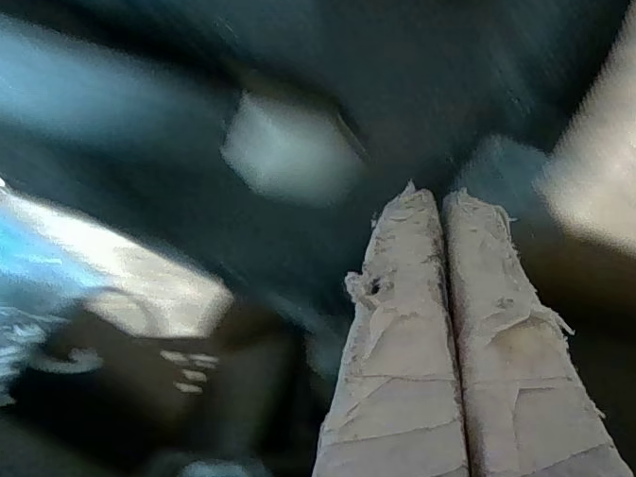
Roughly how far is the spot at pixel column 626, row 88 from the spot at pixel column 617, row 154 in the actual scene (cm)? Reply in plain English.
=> The distance separating the spot at pixel column 626, row 88 and the spot at pixel column 617, row 154 is roughly 4.9 cm.
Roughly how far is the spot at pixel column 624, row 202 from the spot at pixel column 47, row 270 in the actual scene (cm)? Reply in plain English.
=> The distance separating the spot at pixel column 624, row 202 and the spot at pixel column 47, row 270 is roughly 47.1 cm.
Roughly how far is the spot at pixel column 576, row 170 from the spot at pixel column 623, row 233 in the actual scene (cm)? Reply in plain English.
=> The distance separating the spot at pixel column 576, row 170 and the spot at pixel column 623, row 233 is roughly 7.3 cm.
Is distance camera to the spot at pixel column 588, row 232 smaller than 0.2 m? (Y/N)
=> N.
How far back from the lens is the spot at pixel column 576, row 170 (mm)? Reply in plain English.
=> From the viewpoint of this photo, the spot at pixel column 576, row 170 is 358 mm away.
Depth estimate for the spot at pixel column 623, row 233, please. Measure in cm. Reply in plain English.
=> The estimated depth of the spot at pixel column 623, row 233 from the camera is 39.5 cm.
